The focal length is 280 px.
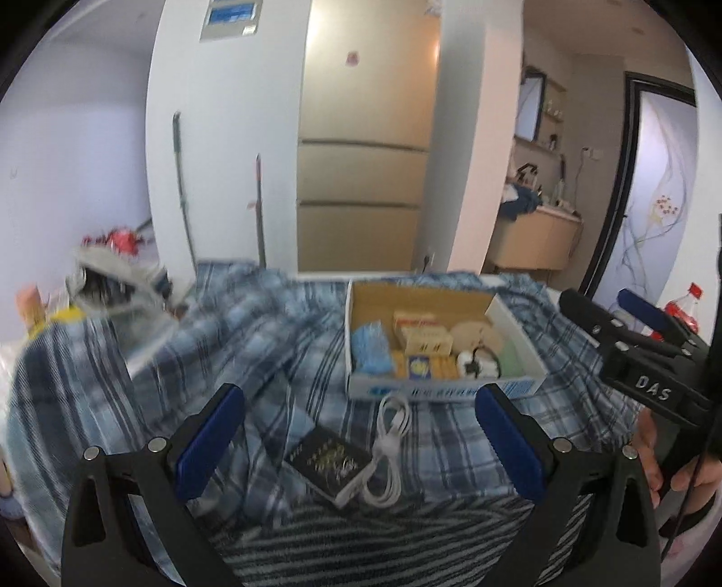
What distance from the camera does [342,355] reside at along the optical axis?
339 mm

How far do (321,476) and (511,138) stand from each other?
1.529 m

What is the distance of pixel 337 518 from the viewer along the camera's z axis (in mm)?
146

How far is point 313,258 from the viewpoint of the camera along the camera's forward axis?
3.833 ft

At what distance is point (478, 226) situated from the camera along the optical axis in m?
1.325

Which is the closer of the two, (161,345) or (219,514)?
(219,514)

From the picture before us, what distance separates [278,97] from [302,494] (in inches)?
63.47

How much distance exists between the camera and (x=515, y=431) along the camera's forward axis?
0.072 m

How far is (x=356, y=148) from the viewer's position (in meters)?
0.939

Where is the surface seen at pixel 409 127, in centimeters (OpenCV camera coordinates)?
(19.3, -69.8, 92.2)

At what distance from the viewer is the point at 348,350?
0.918 ft

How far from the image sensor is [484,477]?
0.208m

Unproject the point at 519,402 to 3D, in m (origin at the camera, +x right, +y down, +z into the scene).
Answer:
(0.193, 0.120, 0.284)

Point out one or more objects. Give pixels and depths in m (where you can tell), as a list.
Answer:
- red iced tea bottle [681, 307]
- black booklet [325, 460]: 0.189 m
- blue plaid shirt [270, 342]: 0.309 m
- white cable [387, 446]
- open cardboard box [349, 342]: 0.295 m

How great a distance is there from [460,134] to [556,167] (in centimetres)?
116.9

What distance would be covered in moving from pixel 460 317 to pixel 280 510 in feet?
1.214

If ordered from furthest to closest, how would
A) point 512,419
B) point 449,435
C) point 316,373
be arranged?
point 316,373 > point 449,435 > point 512,419

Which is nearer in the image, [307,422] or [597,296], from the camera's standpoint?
[307,422]
